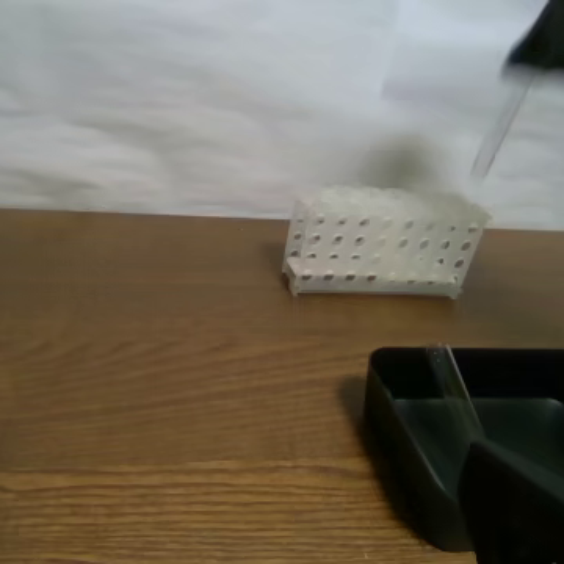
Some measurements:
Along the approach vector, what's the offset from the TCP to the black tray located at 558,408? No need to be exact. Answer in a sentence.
Depth-wise, along the approach, the black tray located at 558,408 lies in front of the fingers by 25 centimetres.

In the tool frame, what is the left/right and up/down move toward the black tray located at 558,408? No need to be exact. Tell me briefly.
Move the gripper 25 centimetres right and 18 centimetres down.

